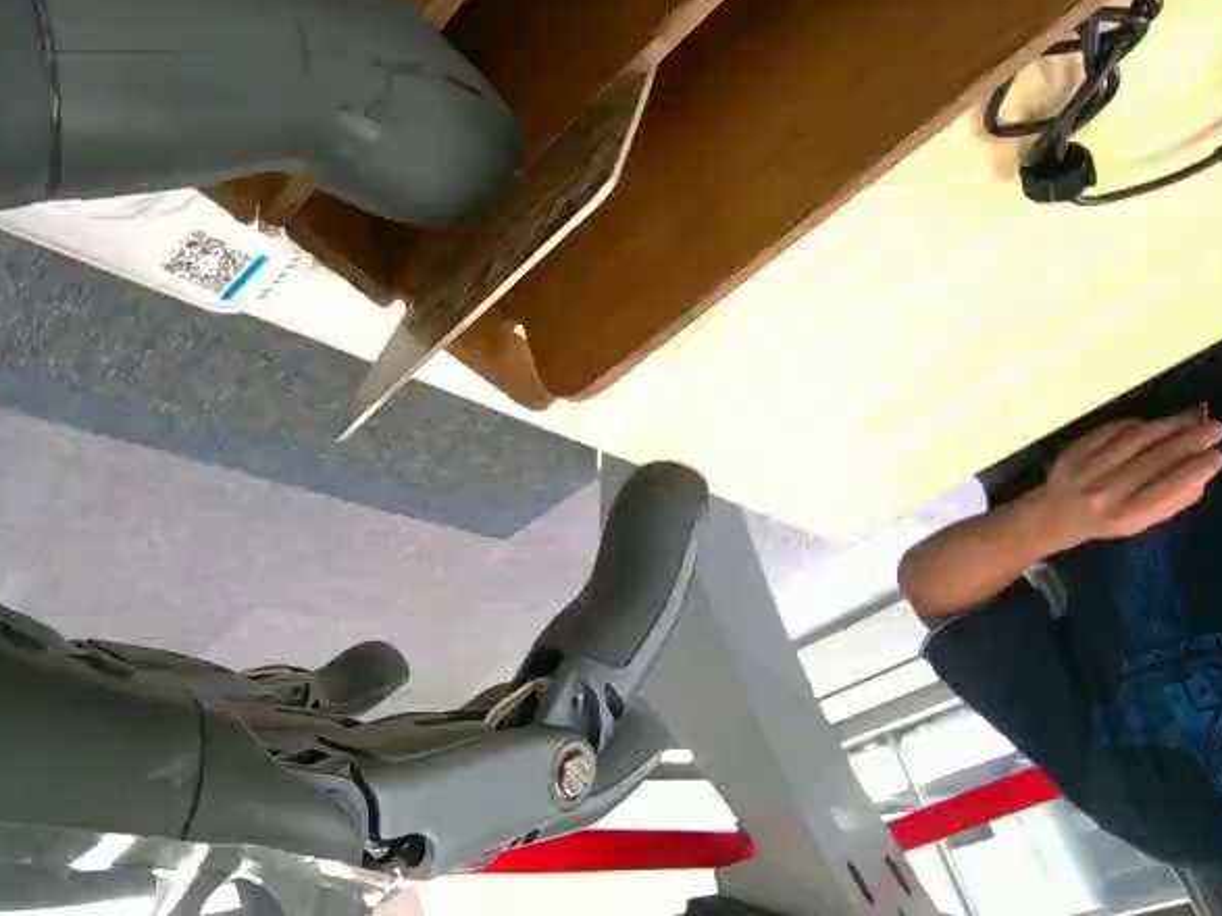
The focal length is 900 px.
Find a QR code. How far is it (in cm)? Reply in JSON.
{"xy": [207, 261], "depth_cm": 25.9}
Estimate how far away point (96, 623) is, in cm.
211.4
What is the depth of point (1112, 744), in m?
0.686
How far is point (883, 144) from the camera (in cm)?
13.0
